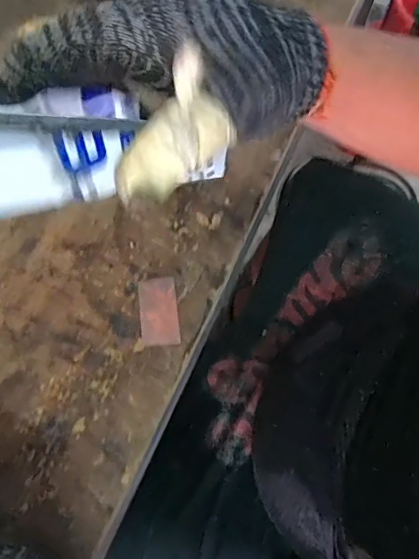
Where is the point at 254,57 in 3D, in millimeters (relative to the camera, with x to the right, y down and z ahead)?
(19, -93, 189)

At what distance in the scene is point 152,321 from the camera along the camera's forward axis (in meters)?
0.321

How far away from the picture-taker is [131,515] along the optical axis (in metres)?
0.432

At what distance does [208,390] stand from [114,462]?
0.698ft

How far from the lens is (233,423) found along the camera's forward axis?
0.467 metres

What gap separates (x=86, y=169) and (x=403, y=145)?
0.193 meters

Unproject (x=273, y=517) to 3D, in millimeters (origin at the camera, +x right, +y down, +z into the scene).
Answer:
(51, 191, 402)

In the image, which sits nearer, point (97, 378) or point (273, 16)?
point (273, 16)

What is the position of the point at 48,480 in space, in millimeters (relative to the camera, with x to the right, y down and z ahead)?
(-98, 120, 293)

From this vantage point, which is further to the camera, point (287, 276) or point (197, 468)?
point (287, 276)

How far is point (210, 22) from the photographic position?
0.191 m

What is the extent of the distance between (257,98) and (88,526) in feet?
0.831

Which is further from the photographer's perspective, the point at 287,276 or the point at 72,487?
the point at 287,276

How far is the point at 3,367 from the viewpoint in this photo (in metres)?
0.313

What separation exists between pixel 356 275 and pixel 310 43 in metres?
0.340

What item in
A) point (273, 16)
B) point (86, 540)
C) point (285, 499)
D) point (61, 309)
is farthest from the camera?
point (285, 499)

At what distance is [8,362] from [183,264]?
133 mm

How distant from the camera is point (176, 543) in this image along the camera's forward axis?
1.389 feet

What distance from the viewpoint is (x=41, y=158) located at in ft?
0.553

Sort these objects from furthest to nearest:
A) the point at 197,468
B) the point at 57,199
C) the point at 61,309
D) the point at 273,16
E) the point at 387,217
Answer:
the point at 387,217, the point at 197,468, the point at 61,309, the point at 273,16, the point at 57,199

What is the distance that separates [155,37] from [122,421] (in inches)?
8.81

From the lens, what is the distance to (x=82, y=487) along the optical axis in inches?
11.52

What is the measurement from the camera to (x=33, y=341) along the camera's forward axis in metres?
0.318
